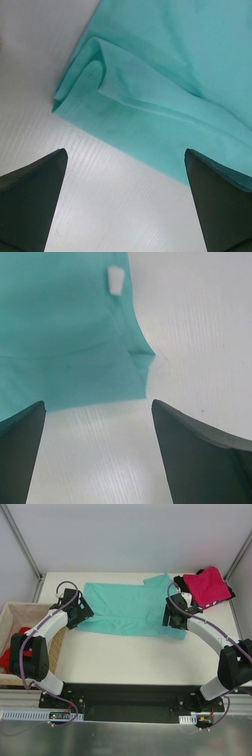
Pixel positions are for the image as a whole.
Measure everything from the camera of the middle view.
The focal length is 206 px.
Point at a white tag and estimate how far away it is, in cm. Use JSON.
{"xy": [115, 279], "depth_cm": 21.5}
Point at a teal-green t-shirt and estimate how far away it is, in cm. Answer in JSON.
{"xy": [36, 330], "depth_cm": 22.2}
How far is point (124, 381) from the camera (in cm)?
24.0
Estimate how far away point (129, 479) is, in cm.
27.5
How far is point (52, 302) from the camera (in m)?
0.217
